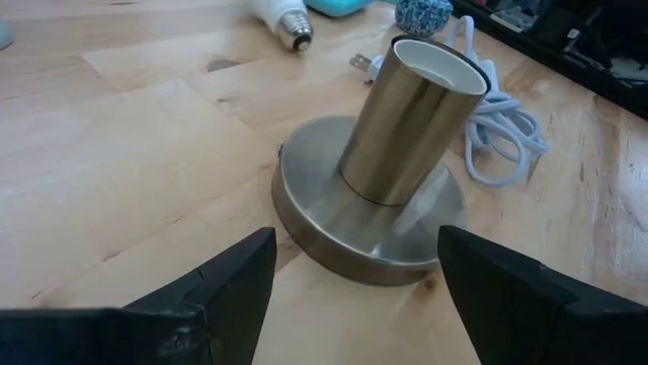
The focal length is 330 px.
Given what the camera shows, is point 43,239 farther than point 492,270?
Yes

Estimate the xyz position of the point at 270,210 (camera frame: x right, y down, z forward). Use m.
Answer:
(-0.025, 0.011, 0.148)

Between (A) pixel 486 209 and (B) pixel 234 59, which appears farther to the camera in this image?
(B) pixel 234 59

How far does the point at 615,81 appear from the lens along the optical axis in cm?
42.6

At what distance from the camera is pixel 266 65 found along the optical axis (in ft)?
0.776

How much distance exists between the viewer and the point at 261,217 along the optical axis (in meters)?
0.143

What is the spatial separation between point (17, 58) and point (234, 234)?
5.99 inches

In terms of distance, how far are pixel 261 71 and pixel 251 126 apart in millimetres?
64

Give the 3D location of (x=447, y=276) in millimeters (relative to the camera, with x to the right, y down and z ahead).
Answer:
(36, 27, 99)

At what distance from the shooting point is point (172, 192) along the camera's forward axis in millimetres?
139

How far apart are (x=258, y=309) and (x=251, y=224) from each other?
52 millimetres

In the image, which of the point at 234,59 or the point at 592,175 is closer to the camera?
the point at 234,59

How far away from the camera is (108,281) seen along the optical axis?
107mm

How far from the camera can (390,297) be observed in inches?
5.15

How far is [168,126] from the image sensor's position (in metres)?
0.165

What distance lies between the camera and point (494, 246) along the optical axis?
8.6 cm

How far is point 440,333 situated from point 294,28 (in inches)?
8.93
